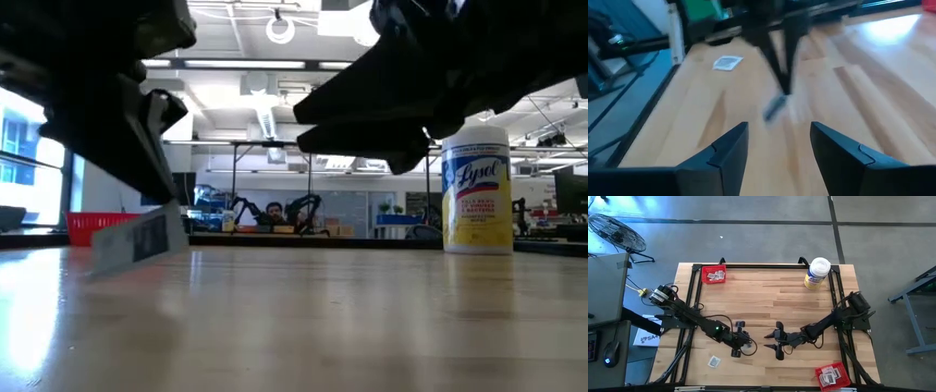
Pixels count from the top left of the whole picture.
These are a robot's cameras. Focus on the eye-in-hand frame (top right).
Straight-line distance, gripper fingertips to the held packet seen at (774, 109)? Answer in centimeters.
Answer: About 14.7 cm straight-line.
